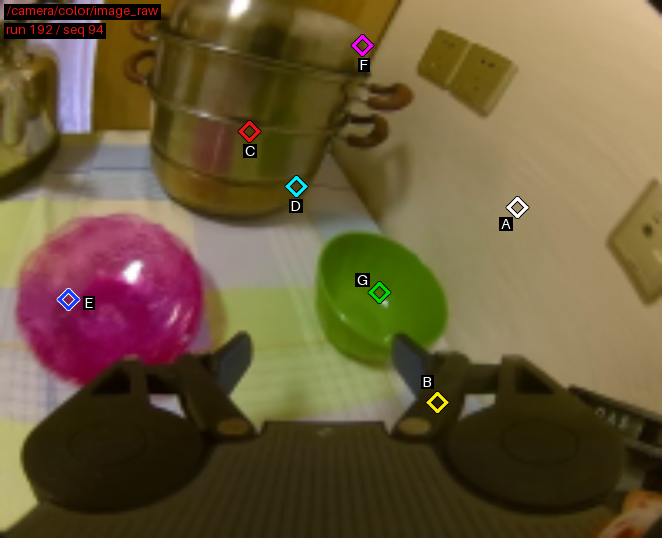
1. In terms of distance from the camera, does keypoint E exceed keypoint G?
no
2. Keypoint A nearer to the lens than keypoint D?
yes
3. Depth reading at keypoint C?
It's 0.298 m away.
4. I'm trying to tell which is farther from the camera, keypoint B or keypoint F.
That's keypoint F.
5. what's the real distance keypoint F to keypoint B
Roughly 0.367 m in a straight line.
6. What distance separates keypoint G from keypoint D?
About 0.174 m.
